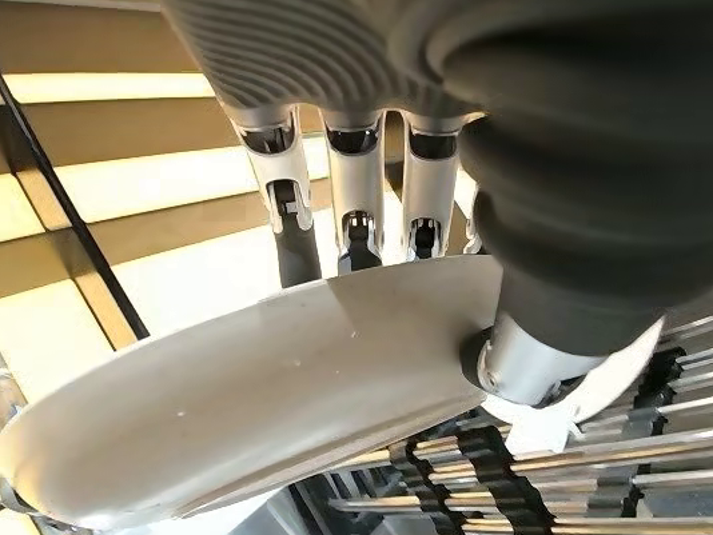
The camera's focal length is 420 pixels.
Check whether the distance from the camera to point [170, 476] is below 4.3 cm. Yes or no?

No

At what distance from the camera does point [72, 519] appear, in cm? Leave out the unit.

10.7

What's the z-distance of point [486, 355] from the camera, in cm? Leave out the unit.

9.5

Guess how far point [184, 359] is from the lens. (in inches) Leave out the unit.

3.9

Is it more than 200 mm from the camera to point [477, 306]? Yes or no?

No

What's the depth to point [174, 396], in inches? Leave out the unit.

3.9

